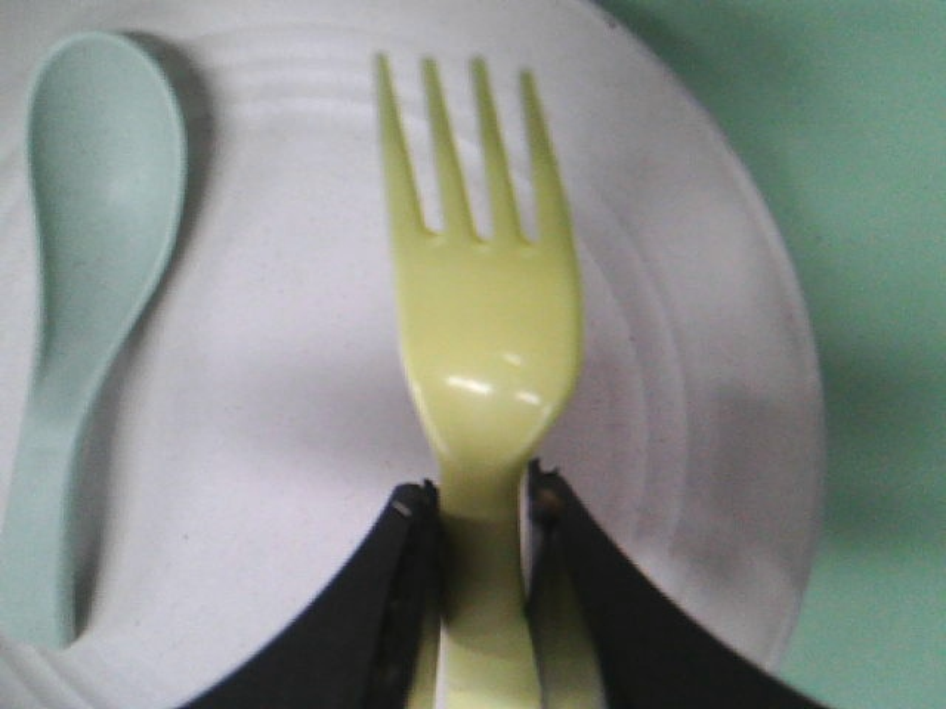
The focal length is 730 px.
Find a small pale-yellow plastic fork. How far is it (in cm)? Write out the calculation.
Location: (488, 306)
Endpoints: (411, 387), (576, 372)
Size in pixels = √((576 - 411)² + (387 - 372)²) = 166 px
Real size ≈ 2.5 cm
Depth = focal length × real size / size in pixels = 730 × 2.5 / 166 = 11.0 cm
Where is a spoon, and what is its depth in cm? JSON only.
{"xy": [107, 148], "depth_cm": 15.9}
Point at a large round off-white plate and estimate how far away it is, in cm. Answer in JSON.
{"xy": [254, 435], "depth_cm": 18.1}
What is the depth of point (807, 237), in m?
0.17
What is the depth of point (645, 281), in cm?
16.8
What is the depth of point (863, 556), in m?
0.18
